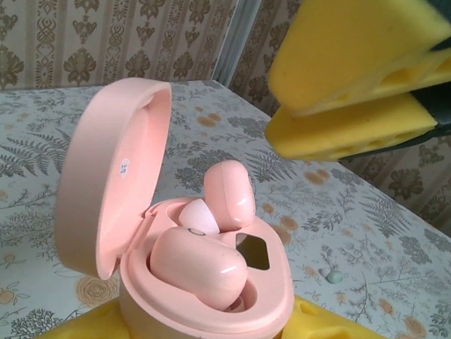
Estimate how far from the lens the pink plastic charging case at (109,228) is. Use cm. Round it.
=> Approx. 8 centimetres.
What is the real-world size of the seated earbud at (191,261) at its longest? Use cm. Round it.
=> Approx. 2 centimetres.
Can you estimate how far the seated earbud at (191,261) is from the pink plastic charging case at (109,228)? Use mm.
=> Approx. 24 millimetres.
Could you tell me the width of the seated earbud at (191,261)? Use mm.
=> Approx. 12 millimetres.
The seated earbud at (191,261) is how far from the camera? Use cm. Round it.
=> Approx. 7 centimetres.
